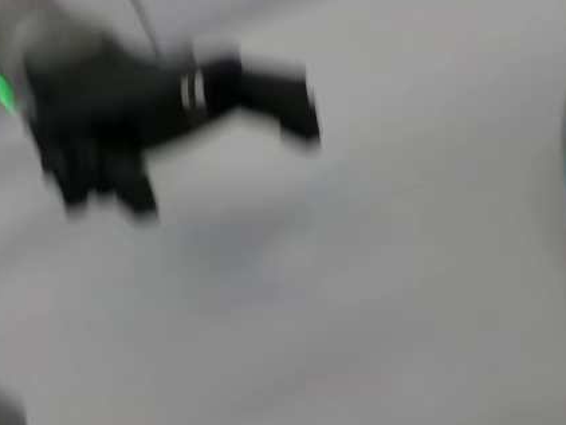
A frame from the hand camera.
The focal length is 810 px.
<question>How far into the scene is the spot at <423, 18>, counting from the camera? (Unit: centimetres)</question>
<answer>67.8 centimetres, roughly.</answer>
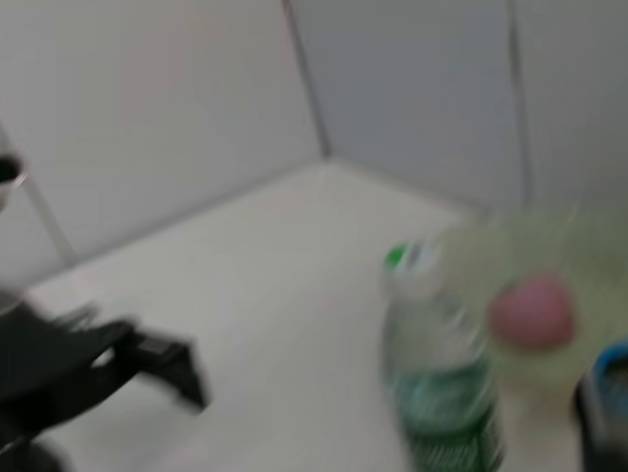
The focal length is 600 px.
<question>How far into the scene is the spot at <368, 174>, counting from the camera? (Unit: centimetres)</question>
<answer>76.4 centimetres, roughly.</answer>
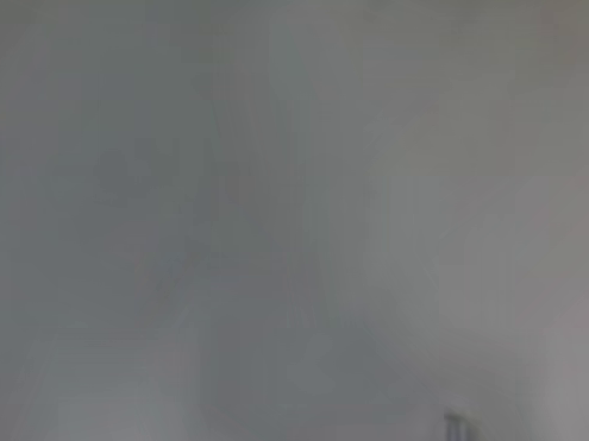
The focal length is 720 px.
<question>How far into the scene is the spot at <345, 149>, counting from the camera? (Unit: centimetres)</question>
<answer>21.4 centimetres, roughly.</answer>
